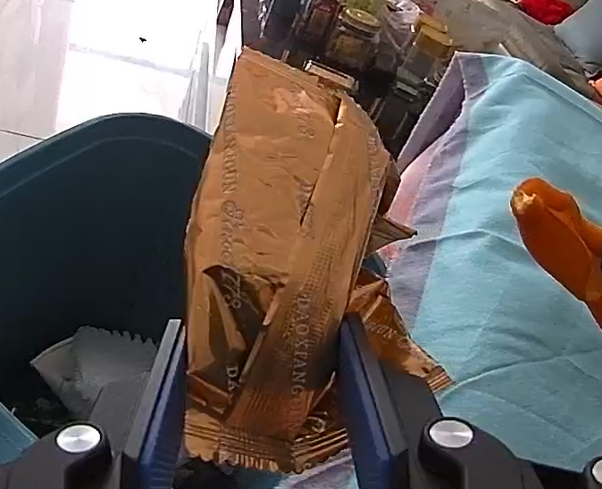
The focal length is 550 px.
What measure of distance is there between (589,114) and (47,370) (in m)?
0.411

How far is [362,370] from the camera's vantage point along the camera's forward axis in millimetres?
100

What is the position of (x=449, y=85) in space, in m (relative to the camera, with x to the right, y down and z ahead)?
(0.132, -0.136, 0.456)

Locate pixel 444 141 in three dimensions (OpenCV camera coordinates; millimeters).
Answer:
(85, -59, 314)

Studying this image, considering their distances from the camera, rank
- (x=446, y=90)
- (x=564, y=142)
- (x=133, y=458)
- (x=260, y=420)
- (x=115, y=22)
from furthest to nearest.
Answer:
(x=115, y=22)
(x=446, y=90)
(x=564, y=142)
(x=260, y=420)
(x=133, y=458)

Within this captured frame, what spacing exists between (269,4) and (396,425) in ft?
3.652

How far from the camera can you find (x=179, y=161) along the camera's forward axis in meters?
0.276

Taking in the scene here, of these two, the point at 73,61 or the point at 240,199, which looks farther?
the point at 73,61

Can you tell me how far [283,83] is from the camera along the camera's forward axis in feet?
0.425

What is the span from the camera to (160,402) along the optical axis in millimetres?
93

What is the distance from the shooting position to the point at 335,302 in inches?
4.43

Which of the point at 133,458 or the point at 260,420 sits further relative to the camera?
the point at 260,420

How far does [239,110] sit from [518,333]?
0.126 meters

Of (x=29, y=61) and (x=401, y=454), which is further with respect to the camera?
(x=29, y=61)

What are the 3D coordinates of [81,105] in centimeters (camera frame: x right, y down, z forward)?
(-53.9, -33.8, 125.0)

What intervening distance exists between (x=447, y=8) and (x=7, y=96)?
102.3cm

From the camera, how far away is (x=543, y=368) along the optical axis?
175 mm

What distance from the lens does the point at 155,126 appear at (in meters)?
0.265

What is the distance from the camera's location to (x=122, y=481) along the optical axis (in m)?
0.073

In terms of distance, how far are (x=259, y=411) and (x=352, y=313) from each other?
0.028 metres

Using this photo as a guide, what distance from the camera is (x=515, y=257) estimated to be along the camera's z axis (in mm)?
214

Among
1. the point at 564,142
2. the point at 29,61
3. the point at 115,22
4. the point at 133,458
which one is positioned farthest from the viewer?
the point at 115,22

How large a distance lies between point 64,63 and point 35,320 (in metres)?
1.295
